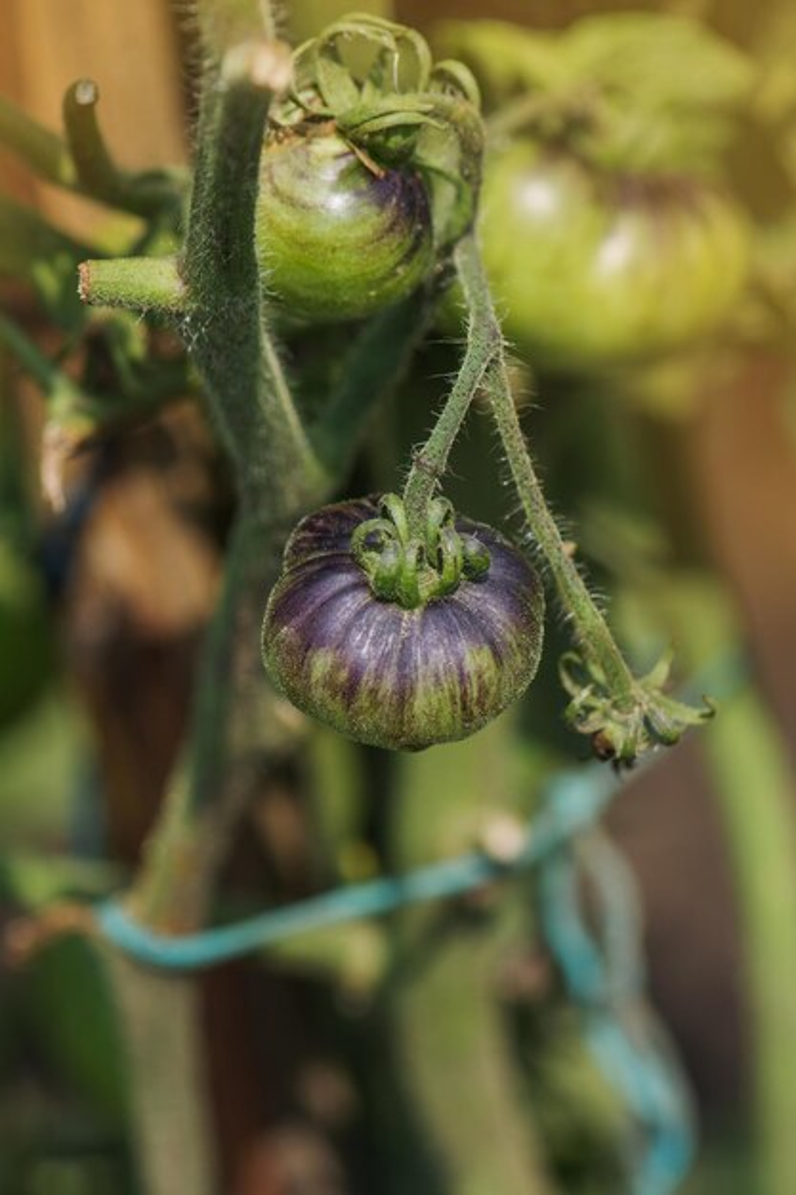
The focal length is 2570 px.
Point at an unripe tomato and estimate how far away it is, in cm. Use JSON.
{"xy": [399, 640], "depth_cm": 37.4}
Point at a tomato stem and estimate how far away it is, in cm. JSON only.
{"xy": [598, 653], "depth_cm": 39.0}
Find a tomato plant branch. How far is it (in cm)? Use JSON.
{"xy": [256, 478], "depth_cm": 43.6}
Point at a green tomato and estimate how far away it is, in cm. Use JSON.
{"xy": [606, 258], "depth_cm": 50.0}
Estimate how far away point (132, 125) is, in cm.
56.1
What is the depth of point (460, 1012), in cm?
60.0
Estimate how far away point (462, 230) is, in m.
0.416
